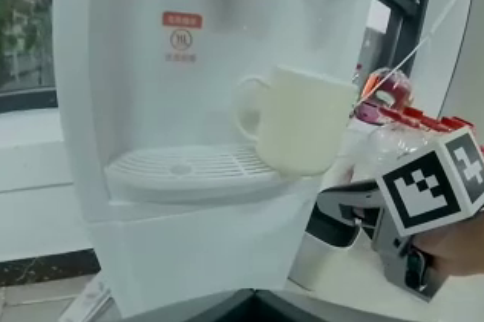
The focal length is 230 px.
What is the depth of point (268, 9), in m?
0.198
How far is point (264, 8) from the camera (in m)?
0.195
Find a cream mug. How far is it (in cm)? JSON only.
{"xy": [299, 115], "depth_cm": 18.7}
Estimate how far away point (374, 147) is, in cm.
76.1
